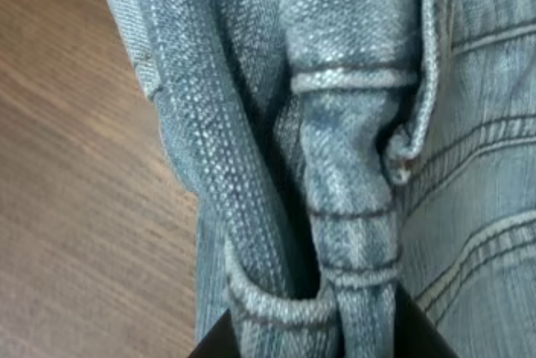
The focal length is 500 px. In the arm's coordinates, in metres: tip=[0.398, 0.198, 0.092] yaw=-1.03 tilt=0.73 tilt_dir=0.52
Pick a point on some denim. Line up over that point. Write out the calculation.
Denim: at (395, 40)
Where the gripper would land: (324, 301)
Error right in the picture ≈ 0.012 m
Error up in the picture ≈ 0.043 m
Picture right, in the arm's axes = (cos(yaw), sin(yaw)) = (cos(-1.03), sin(-1.03)) = (0.515, -0.857)
Picture up, in the arm's axes = (-sin(yaw), cos(yaw)) = (0.857, 0.515)
Move = error right · picture right + error up · picture up = 0.012 · (0.515, -0.857) + 0.043 · (0.857, 0.515) = (0.043, 0.012) m
Goal = tip + move = (0.398, 0.198) + (0.043, 0.012) = (0.441, 0.210) m
Length of the move = √(0.043² + 0.012²) = 0.045 m
Lined up already (within 0.02 m)? 0.045 ≥ 0.02, so no
